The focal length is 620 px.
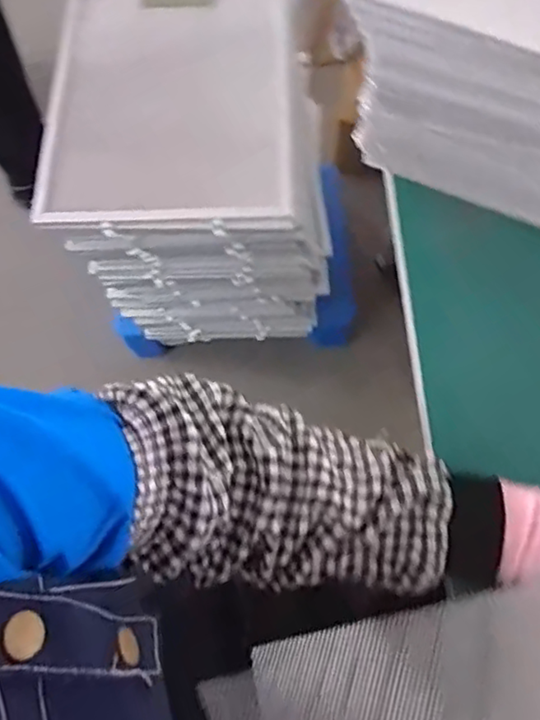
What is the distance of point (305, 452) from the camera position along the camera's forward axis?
403 millimetres

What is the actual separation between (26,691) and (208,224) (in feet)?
1.445

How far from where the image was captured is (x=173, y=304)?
2.955ft

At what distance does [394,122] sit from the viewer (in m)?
0.492

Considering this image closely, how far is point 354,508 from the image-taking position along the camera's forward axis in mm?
396

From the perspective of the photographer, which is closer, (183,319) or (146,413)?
(146,413)

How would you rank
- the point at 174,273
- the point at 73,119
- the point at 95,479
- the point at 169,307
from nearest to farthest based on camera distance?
1. the point at 95,479
2. the point at 73,119
3. the point at 174,273
4. the point at 169,307

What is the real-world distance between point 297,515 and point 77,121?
0.460m

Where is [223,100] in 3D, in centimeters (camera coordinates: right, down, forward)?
(-5.1, -28.4, 63.1)

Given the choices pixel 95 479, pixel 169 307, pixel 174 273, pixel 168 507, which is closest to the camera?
pixel 95 479

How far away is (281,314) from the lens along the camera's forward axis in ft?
3.099

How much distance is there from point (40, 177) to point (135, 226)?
0.107 meters

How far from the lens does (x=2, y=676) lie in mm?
241

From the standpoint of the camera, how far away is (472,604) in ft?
1.418

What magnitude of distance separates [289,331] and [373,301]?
316mm

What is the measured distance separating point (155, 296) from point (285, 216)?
32.1 centimetres

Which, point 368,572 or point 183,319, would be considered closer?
point 368,572

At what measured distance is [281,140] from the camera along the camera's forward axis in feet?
2.095

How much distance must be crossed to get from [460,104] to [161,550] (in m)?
0.372

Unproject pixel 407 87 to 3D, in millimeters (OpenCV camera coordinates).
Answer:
(108, -214, 453)

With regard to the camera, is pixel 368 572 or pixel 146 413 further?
pixel 368 572

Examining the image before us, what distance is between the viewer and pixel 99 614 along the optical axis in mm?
291

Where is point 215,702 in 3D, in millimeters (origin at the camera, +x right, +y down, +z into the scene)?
(-36, 216, 452)
